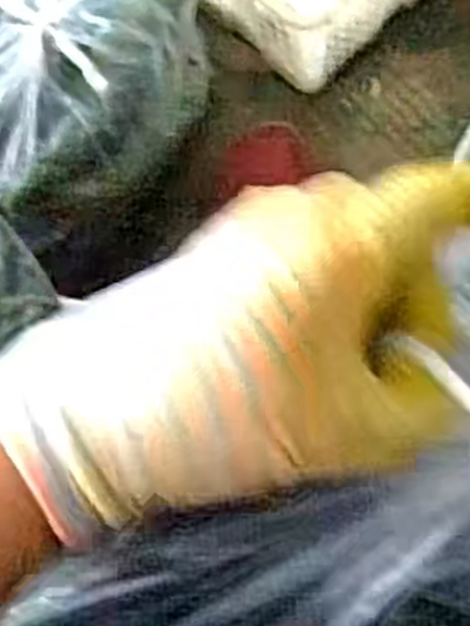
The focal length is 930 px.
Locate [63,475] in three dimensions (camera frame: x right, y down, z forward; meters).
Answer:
(-0.043, 0.041, 0.237)

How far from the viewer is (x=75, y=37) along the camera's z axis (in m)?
0.783

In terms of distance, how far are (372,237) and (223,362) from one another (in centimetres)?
5.3

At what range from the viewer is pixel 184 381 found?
23.5 centimetres

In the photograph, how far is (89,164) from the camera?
804mm

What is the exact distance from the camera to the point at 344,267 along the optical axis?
24.5 centimetres

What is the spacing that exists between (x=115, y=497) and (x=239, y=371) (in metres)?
0.046

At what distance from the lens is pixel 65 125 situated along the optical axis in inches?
30.82

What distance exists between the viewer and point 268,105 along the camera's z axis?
999 millimetres

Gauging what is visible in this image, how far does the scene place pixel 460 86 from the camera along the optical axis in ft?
3.259

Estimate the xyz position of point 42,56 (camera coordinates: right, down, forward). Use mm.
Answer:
(-162, -216, 775)

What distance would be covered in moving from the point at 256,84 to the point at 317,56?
10.1cm

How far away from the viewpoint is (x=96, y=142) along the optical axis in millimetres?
803

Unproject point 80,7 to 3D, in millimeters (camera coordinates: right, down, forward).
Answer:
(-132, -262, 789)

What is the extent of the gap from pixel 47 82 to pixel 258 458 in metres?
0.604

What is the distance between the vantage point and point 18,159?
764 mm
